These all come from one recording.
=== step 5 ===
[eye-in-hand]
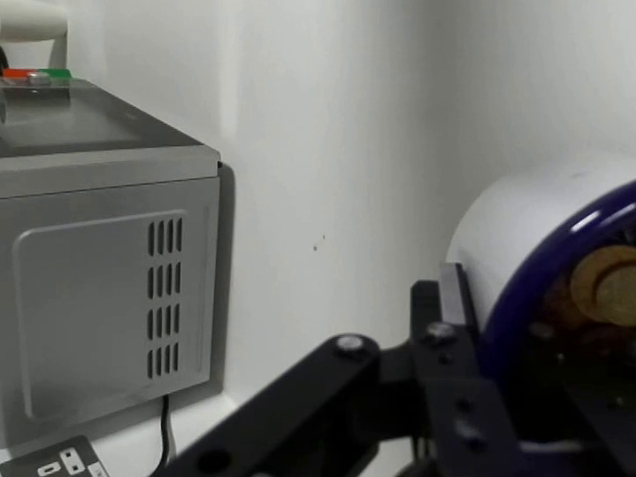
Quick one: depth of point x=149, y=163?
59.0 cm.
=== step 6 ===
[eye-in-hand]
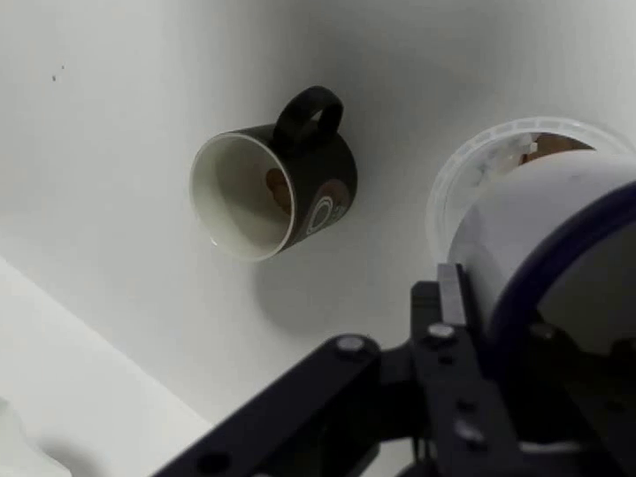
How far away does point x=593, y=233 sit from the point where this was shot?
11.8 cm.
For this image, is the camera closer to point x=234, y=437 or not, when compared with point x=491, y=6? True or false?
True.
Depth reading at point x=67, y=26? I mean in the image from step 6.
57.7 cm.
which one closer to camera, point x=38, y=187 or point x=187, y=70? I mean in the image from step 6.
Point x=187, y=70.
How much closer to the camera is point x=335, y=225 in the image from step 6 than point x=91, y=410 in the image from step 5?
17.1 cm.
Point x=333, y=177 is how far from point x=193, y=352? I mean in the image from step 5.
30.1 cm.
